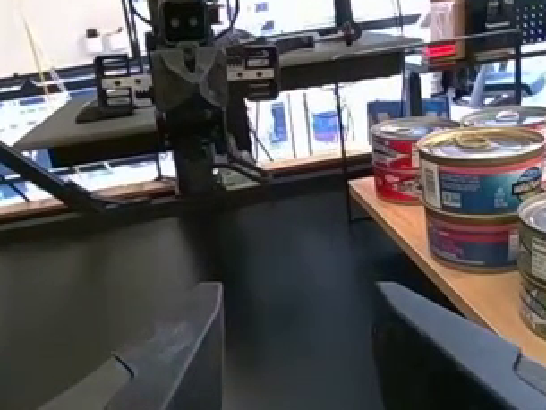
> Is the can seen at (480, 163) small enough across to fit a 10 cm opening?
yes
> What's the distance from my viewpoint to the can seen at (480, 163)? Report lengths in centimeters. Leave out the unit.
37.7
